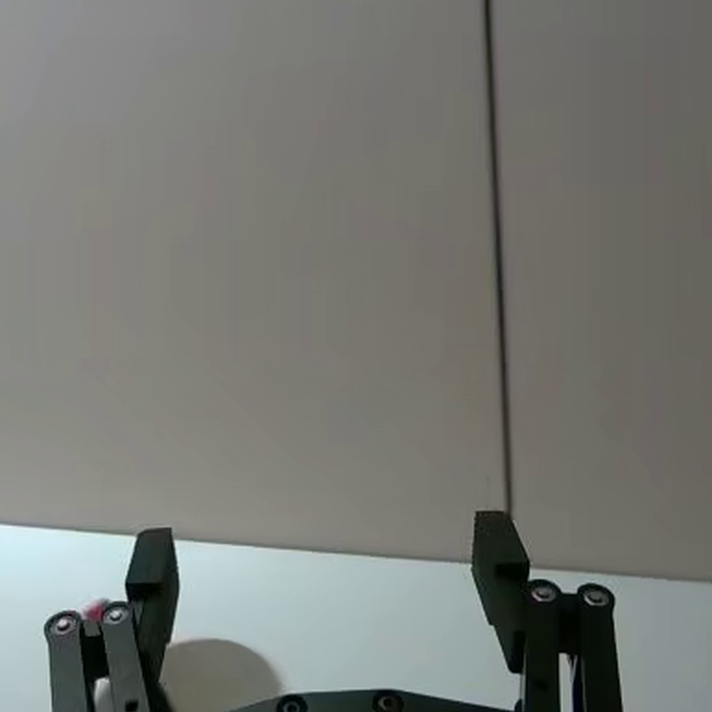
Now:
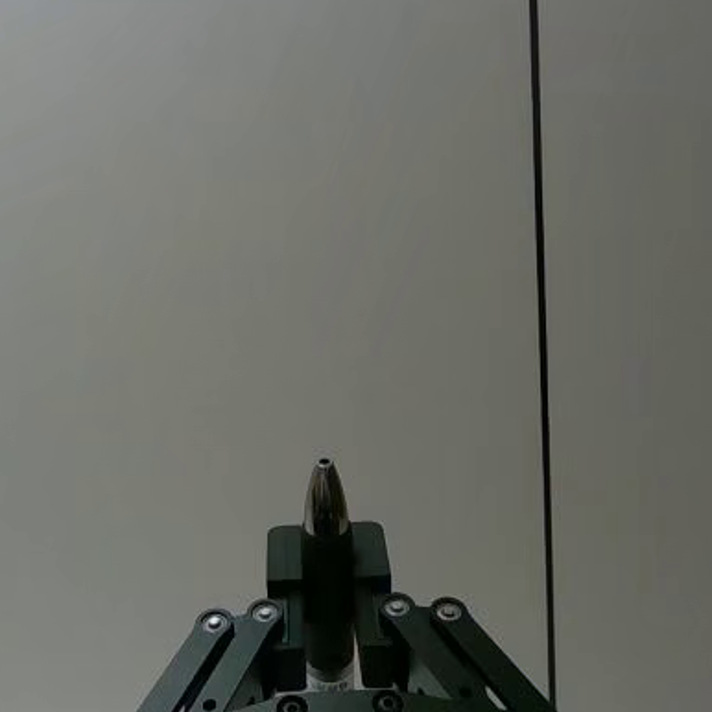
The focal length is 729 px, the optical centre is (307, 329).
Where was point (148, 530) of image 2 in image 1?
[157, 339]
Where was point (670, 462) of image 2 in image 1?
[617, 275]
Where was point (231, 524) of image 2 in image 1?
[225, 334]
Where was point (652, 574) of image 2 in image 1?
[601, 385]
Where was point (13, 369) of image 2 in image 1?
[40, 197]
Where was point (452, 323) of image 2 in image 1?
[408, 142]
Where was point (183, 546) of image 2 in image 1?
[187, 354]
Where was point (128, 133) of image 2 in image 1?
out of view
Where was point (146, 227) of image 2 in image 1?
[136, 61]
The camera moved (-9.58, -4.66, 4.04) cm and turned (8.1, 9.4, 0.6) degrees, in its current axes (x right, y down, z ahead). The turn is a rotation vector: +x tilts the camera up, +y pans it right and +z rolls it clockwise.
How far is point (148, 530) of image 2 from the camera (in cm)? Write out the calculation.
In image 1: (157, 339)
Lens distortion: small
Without the rotation = (157, 339) rotated by (-8.1, -9.4, -0.6) degrees = (24, 449)
Parallax in x = 24 - 148 = -124 px
Pixels from centre = 24 - 307 = -283 px
Depth = (focal length · move right - pixels from centre · move ahead) / parallax = (729 · (-9.58) - (-283) · 4.04) / (-124) = (-6983.82 - (-1143.32)) / (-124) = -5840.5 / (-124) = 47.1 cm
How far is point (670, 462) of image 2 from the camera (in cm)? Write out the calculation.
In image 1: (617, 275)
Lens distortion: small
Without the rotation = (617, 275) rotated by (-8.1, -9.4, -0.6) degrees = (484, 376)
Parallax in x = 484 - 670 = -186 px
Pixels from centre = 484 - 307 = 177 px
Depth = (focal length · move right - pixels from centre · move ahead) / parallax = (729 · (-9.58) - 177 · 4.04) / (-186) = (-6983.82 - 715.08) / (-186) = -7698.9 / (-186) = 41.4 cm
